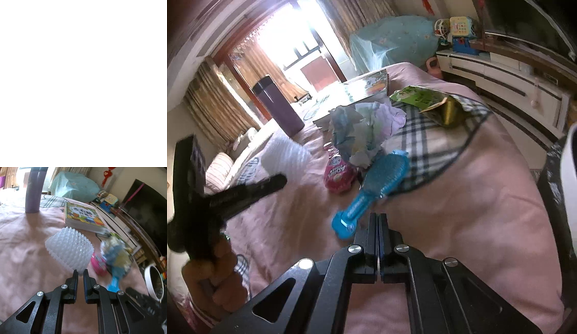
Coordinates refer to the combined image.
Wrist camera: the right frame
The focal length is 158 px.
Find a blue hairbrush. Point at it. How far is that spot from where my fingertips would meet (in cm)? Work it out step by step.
Where the fingertips would meet: at (376, 220), depth ≈ 12.9 cm
Blue hairbrush: at (377, 180), depth ≈ 14.8 cm
Ahead = object depth - fingertip depth = 14.8 - 12.9 = 1.9 cm
Right of the fingertips ≈ 0.1 cm
Down from the fingertips ≈ -3.3 cm
Straight-line distance = √(ahead² + right² + down²) = √(1.9² + 0.1² + (-3.3)²) = 3.8 cm
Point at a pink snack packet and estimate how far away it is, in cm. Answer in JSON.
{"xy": [339, 177], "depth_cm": 18.2}
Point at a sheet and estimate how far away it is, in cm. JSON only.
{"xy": [462, 206], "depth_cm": 11.4}
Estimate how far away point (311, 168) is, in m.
0.24
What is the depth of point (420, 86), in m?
0.19
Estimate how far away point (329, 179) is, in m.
0.19
